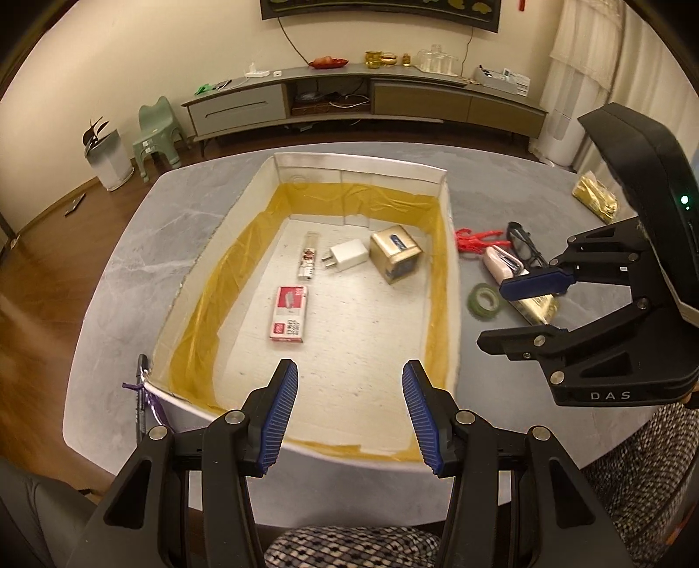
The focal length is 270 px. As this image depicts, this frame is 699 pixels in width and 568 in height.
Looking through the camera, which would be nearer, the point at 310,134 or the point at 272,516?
the point at 272,516

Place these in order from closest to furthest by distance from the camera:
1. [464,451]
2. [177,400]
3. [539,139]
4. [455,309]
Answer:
[464,451] < [177,400] < [455,309] < [539,139]

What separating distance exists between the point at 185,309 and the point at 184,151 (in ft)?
6.66

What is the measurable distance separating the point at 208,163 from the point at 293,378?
2.143 feet

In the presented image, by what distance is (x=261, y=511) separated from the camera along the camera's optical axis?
20.3cm

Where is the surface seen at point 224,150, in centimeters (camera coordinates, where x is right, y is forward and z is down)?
(-82.7, 146.2, -97.0)

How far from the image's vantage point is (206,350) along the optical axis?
246 millimetres

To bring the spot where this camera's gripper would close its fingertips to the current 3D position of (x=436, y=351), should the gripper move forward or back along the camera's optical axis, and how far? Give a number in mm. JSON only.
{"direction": "forward", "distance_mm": 105}

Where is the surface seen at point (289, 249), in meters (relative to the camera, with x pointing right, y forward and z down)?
(-0.085, 0.376, -0.066)

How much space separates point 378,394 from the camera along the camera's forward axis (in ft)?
0.89

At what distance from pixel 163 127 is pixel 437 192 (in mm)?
1891

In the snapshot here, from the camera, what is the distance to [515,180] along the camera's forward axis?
48.3 centimetres

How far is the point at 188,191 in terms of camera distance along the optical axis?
0.49 meters

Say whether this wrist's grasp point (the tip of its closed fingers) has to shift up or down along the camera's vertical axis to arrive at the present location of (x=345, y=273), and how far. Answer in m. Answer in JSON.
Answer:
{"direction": "up", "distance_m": 0.064}

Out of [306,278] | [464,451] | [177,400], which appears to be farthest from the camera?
[306,278]

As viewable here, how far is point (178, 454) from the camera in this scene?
0.199 feet

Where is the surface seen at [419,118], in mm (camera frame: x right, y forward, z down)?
(414, 1282, -1033)

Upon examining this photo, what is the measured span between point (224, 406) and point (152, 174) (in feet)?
6.87

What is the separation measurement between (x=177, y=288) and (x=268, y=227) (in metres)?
0.17

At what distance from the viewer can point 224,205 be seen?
446mm

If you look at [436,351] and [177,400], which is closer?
[177,400]

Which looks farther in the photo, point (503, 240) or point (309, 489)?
point (503, 240)

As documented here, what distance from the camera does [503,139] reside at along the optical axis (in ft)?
4.85

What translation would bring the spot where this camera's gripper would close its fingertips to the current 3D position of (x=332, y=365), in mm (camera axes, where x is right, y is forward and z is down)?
(-17, 158, 42)

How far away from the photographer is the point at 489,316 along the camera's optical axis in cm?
31.2

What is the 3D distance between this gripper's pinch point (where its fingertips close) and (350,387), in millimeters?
158

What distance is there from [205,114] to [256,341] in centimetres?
161.8
